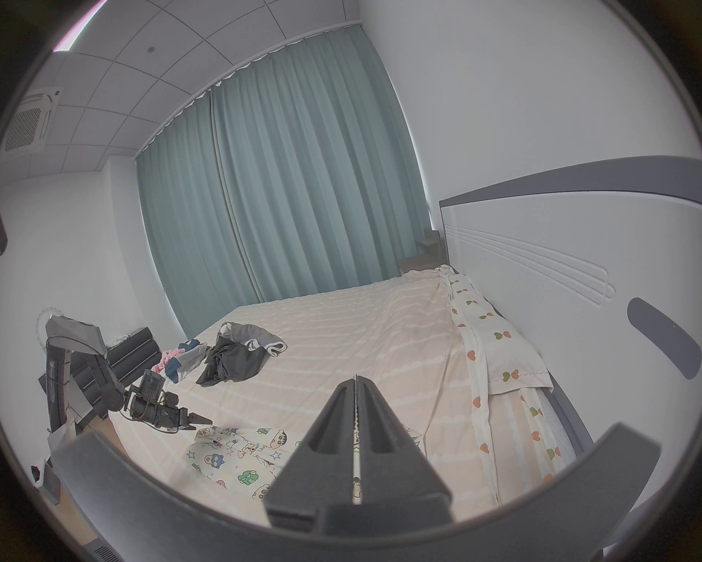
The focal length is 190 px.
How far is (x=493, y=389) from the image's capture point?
332mm

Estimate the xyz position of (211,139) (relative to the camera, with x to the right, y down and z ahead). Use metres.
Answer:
(-1.417, -1.436, 1.357)

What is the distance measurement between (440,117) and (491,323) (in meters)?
0.88

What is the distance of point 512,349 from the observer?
34.2 cm

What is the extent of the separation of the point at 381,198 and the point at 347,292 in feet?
2.72

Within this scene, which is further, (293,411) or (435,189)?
(435,189)

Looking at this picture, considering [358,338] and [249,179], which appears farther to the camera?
[249,179]

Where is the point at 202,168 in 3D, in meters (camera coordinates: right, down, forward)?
(-1.529, -1.161, 1.453)

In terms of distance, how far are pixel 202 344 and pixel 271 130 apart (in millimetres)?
1779

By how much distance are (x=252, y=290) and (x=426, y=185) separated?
6.172 ft

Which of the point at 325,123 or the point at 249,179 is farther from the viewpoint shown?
the point at 249,179

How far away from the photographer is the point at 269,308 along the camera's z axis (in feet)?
4.79

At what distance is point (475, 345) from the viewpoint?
37.9cm

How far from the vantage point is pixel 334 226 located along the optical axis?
61.20 inches

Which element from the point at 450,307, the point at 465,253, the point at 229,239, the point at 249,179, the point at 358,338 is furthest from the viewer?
the point at 229,239

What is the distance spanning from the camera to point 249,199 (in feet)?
5.05

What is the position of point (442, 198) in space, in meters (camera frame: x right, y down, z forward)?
(0.554, -0.498, 1.017)

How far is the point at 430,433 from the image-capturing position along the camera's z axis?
0.30 metres

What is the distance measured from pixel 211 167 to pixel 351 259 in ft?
5.60

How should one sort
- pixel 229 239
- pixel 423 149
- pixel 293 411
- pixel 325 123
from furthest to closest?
pixel 229 239 → pixel 325 123 → pixel 423 149 → pixel 293 411

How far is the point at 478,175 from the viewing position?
20.31 inches

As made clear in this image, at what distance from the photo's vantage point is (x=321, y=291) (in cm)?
174.7

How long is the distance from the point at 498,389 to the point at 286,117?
2.14 metres
